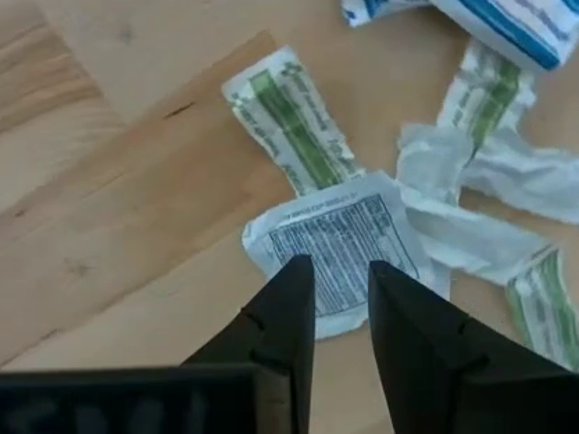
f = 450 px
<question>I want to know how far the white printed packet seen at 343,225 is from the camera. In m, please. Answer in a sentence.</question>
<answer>Relative to the camera, the white printed packet seen at 343,225 sits at a depth of 0.137 metres.</answer>
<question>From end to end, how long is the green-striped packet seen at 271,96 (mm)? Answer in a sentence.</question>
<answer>Measured along its longest side, the green-striped packet seen at 271,96 is about 41 millimetres.</answer>
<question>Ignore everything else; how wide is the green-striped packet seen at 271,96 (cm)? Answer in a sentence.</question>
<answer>From the image, the width of the green-striped packet seen at 271,96 is estimated at 2.1 centimetres.</answer>
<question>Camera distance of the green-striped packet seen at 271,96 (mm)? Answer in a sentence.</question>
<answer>Seen from the camera, the green-striped packet seen at 271,96 lies at a depth of 125 millimetres.</answer>
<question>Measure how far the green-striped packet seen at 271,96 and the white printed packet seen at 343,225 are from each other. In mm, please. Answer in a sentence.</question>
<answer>The 3D distance between the green-striped packet seen at 271,96 and the white printed packet seen at 343,225 comes to 44 millimetres.</answer>
